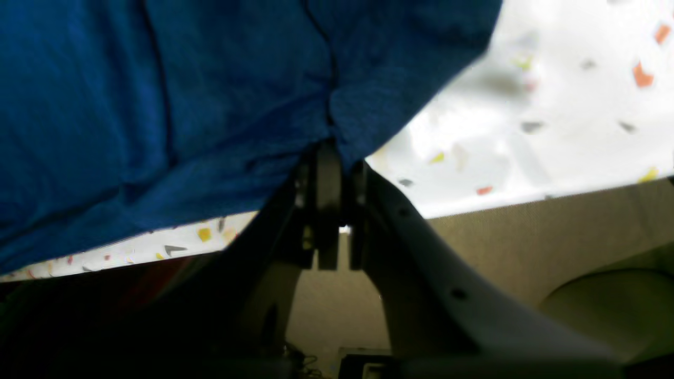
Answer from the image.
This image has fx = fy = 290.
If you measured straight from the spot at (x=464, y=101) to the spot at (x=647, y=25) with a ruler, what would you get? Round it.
Approx. 7 cm
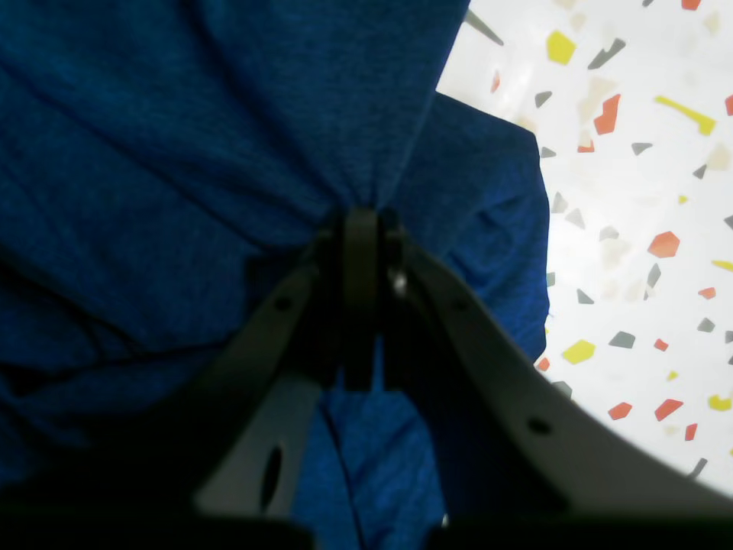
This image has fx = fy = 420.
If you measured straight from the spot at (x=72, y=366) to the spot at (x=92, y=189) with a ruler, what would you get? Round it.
Approx. 6 cm
